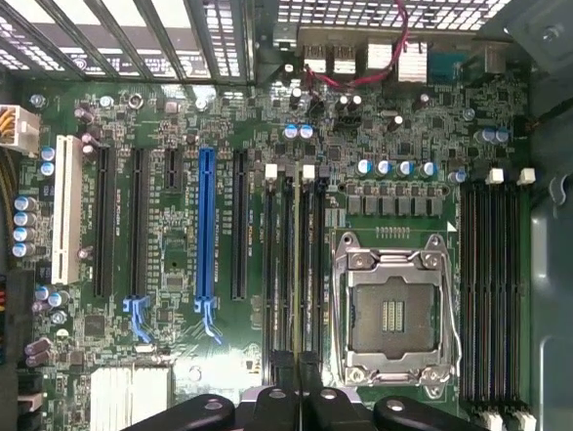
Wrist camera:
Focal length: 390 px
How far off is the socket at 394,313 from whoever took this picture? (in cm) 23.9
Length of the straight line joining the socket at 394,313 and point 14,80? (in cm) 27.3
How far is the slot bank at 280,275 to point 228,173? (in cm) 7.0
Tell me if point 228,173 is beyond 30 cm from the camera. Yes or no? No.
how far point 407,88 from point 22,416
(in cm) 29.7
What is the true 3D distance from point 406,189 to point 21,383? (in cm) 26.0
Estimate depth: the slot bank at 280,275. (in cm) 23.6
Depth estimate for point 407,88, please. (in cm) 23.1
